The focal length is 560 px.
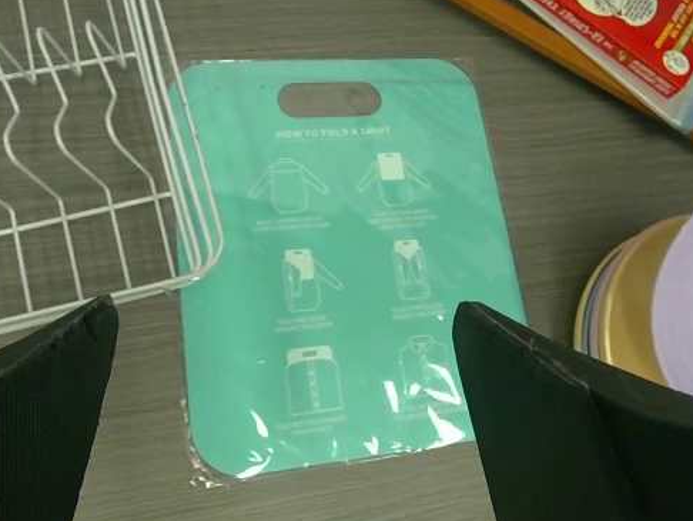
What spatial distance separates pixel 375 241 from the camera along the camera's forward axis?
416 mm

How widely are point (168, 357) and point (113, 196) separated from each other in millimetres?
119

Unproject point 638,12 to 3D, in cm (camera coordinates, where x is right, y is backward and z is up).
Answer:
(24.3, -47.8, 20.8)

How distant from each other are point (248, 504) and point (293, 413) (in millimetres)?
62

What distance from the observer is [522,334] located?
118 millimetres

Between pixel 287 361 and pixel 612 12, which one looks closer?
pixel 287 361

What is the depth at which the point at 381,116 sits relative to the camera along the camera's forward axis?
443 millimetres

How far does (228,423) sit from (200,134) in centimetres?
20.5

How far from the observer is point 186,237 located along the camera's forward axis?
381mm

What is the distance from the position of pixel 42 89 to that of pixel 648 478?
43.2 cm

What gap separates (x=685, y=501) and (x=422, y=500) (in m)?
0.339

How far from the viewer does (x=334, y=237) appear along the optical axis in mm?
409

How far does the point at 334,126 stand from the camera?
431 millimetres

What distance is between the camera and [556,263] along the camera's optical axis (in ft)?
1.465

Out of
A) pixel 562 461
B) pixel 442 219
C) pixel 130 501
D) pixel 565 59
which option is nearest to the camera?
pixel 562 461

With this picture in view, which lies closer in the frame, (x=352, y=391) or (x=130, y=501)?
(x=130, y=501)

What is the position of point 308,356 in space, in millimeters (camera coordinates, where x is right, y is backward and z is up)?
(-26, -384, -65)

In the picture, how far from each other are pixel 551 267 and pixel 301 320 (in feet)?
0.656

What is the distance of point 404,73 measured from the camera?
0.457 metres

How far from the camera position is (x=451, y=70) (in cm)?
46.8

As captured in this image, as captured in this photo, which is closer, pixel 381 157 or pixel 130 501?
pixel 130 501

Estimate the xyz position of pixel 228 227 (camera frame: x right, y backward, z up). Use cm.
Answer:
(-8.4, -39.3, 2.3)

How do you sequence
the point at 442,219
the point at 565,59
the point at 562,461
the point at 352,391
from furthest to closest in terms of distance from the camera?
1. the point at 565,59
2. the point at 442,219
3. the point at 352,391
4. the point at 562,461
